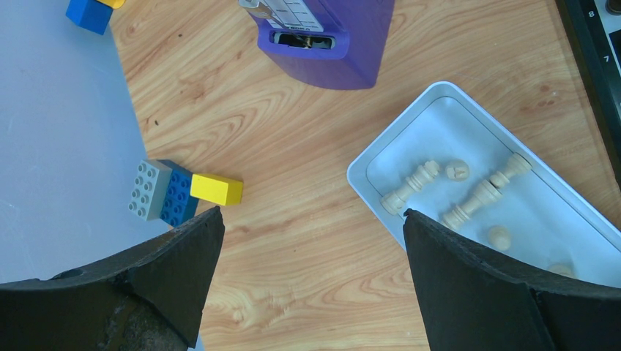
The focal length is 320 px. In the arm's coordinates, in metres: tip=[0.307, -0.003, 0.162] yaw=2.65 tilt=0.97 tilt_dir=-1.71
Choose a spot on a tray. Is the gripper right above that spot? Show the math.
Tray: at (445, 129)
Going straight down, the gripper lands at: (370, 201)
Gap right in the image ≈ 0.049 m
Gap up in the image ≈ 0.058 m
Image right, in the arm's axes = (cos(yaw), sin(yaw)) = (cos(2.65), sin(2.65)) = (-0.882, 0.472)
Image up, in the arm's axes = (-sin(yaw), cos(yaw)) = (-0.472, -0.882)
Move = gap right * image right + gap up * image up = 0.049 * (-0.882, 0.472) + 0.058 * (-0.472, -0.882) = (-0.071, -0.028) m
Target = tip + move = (0.307, -0.003) + (-0.071, -0.028) = (0.236, -0.031) m
Distance to move = sqrt((-0.071)^2 + (-0.028)^2) = 0.076 m
Lined up (within 0.02 m)? 0.076 >= 0.02, so no
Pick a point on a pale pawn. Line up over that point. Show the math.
Pale pawn: at (485, 195)
Going straight down, the gripper lands at: (370, 201)
Gap right in the image ≈ 0.079 m
Gap up in the image ≈ 0.006 m
Image right, in the arm's axes = (cos(yaw), sin(yaw)) = (cos(2.65), sin(2.65)) = (-0.882, 0.472)
Image up, in the arm's axes = (-sin(yaw), cos(yaw)) = (-0.472, -0.882)
Move = gap right * image right + gap up * image up = 0.079 * (-0.882, 0.472) + 0.006 * (-0.472, -0.882) = (-0.073, 0.032) m
Target = tip + move = (0.307, -0.003) + (-0.073, 0.032) = (0.234, 0.029) m
Distance to move = sqrt((-0.073)^2 + 0.032^2) = 0.080 m
Lined up to begin with (within 0.02 m)? 0.080 >= 0.02, so no
